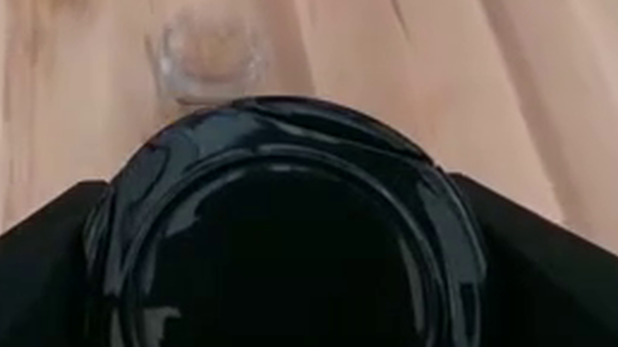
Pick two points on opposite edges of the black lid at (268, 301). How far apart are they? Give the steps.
Actual size ≈ 4.2 cm
Opposite edges: (80, 301), (489, 301)
Size in the image = 489 - 80 = 409 px
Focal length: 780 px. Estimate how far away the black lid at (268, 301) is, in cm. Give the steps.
Depth = focal length * actual size / size in the image = 780 * 4.2 / 409 = 8.0 cm
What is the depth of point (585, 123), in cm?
33.4
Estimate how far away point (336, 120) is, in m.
0.084
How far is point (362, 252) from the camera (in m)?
0.078
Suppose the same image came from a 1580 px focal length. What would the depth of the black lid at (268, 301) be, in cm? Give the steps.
Depth = focal length * actual size / size in the image = 1580 * 4.2 / 409 = 16.2 cm
